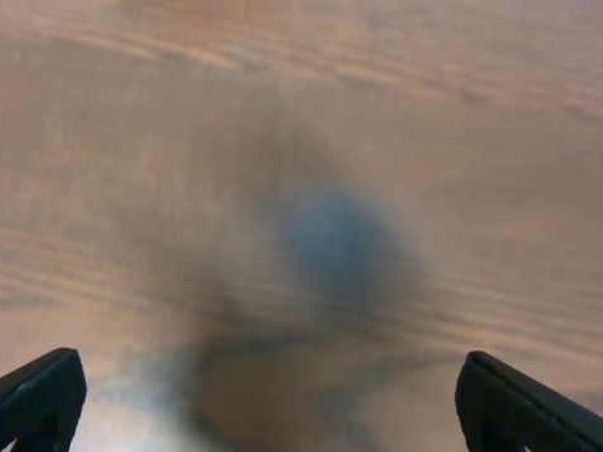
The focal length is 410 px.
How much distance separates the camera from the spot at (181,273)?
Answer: roughly 22.0 centimetres
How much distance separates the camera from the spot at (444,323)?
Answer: roughly 23.4 centimetres
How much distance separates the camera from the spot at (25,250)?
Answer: roughly 21.1 centimetres
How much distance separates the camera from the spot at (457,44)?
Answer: roughly 33.1 centimetres
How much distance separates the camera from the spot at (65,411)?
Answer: roughly 8.5 centimetres
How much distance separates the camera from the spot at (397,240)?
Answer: roughly 25.0 centimetres
